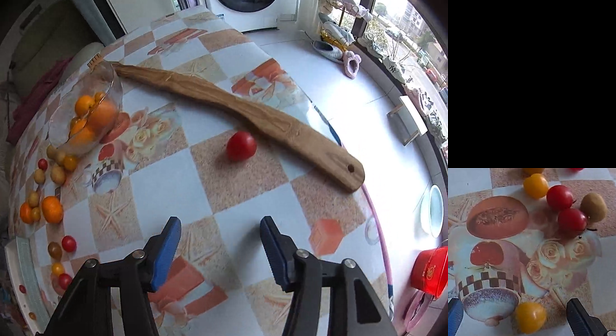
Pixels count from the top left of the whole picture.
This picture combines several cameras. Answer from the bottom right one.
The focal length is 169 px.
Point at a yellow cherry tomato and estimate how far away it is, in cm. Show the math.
Position in the image: (530, 317)
Edge pixels: (516, 321), (546, 311)
Size in the image = sqrt((546 - 516)^2 + (321 - 311)^2) = 32 px
Real size: about 2.1 cm
Distance from the camera = focal length * real size / size in the image = 169 * 2.1 / 32 = 11.1 cm
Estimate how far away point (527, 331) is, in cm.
10.5
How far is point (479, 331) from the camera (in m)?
0.12
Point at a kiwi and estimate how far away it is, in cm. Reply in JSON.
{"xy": [593, 207], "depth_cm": 11.8}
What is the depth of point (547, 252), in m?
0.13
